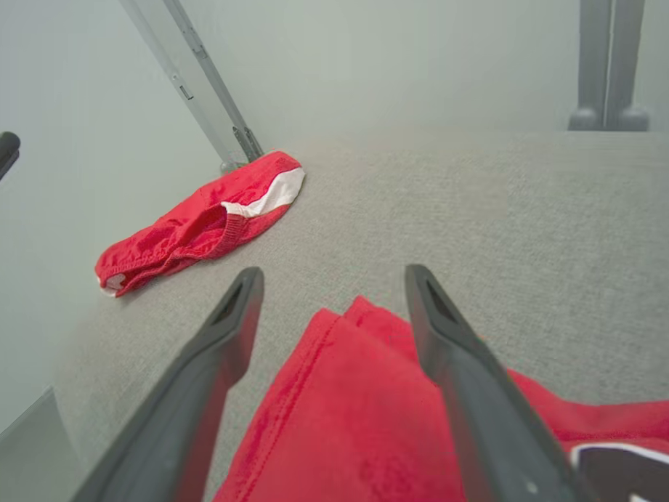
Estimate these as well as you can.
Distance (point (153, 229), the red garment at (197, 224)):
8.9 centimeters
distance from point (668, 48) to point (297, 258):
56.8 centimeters
